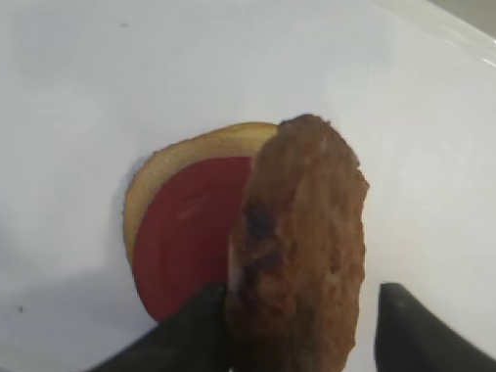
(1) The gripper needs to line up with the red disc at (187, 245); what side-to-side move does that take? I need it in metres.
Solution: left: 0.045 m
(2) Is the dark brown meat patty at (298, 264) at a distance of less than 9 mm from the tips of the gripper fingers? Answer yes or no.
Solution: no
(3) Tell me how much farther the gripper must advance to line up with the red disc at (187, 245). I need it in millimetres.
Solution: 63 mm
